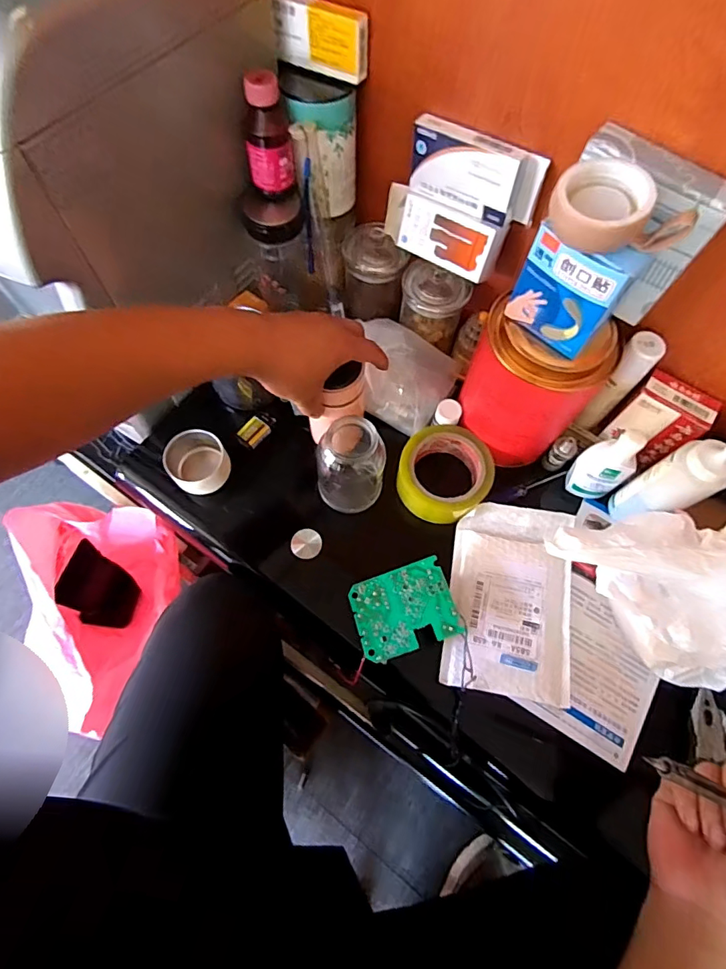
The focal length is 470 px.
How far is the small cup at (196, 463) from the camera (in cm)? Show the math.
Opposite edges: (162, 462), (231, 462)
Real size ≈ 8.1 cm
Size in the image = 231 − 162 = 69 px
Distance = focal length × real size / size in the image = 470 × 8.1 / 69 = 55.2 cm
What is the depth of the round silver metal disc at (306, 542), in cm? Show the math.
Opposite edges: (289, 544), (322, 544)
Real size ≈ 3.8 cm
Size in the image = 322 − 289 = 33 px
Distance = focal length × real size / size in the image = 470 × 3.8 / 33 = 54.1 cm
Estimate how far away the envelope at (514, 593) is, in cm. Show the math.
Opposite edges: (507, 506), (509, 698)
Real size ≈ 20.6 cm
Size in the image = √((509 − 507)² + (698 − 506)²) = 192 px
Distance = focal length × real size / size in the image = 470 × 20.6 / 192 = 50.4 cm
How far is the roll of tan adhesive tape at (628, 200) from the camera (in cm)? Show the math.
Opposite edges: (546, 214), (697, 214)
Real size ≈ 10.4 cm
Size in the image = 697 − 546 = 151 px
Distance = focal length × real size / size in the image = 470 × 10.4 / 151 = 32.4 cm
